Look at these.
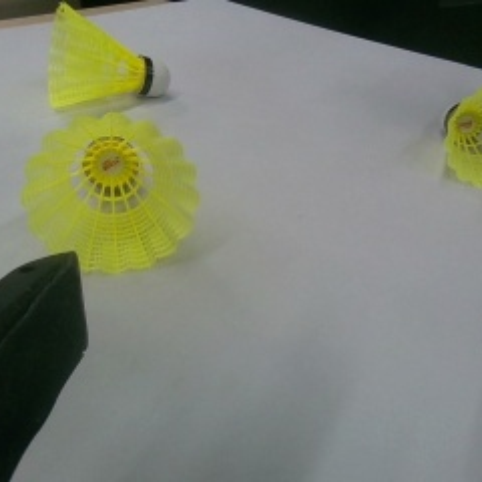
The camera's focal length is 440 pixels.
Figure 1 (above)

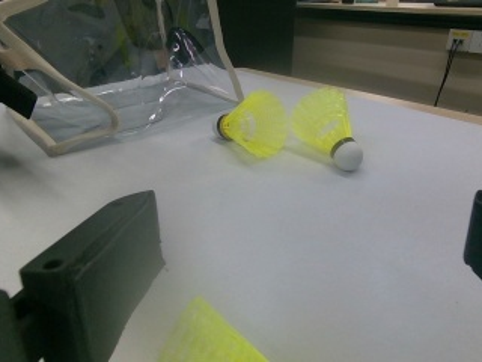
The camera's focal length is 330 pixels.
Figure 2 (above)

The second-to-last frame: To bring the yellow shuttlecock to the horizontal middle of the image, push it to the right.
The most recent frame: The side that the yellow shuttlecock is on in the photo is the right.
